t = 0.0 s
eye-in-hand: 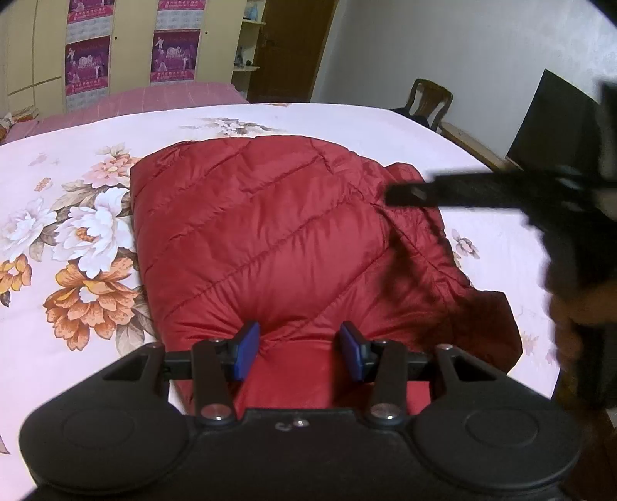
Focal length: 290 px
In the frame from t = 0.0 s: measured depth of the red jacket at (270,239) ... 168 mm
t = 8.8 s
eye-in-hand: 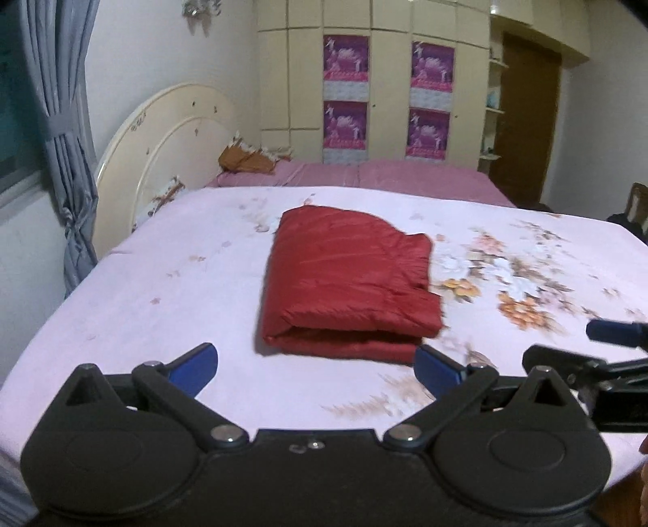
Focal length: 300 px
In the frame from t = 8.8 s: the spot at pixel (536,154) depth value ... 2592 mm
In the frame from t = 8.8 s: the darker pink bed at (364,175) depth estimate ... 1789 mm
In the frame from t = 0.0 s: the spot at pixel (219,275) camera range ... 158 mm
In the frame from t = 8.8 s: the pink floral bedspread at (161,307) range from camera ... 420 mm
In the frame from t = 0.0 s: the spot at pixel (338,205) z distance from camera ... 188 mm
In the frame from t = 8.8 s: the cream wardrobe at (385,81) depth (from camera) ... 2105 mm
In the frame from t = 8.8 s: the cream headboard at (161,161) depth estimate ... 1129 mm
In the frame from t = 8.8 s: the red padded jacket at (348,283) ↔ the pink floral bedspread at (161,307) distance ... 285 mm
